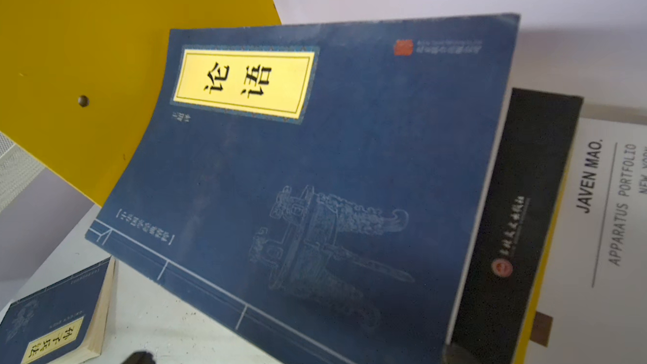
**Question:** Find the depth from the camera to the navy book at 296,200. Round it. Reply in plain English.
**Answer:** It's 14 cm away.

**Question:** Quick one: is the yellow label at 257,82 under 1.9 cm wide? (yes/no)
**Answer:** no

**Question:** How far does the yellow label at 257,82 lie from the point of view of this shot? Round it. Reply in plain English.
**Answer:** It's roughly 17 cm from the lens.

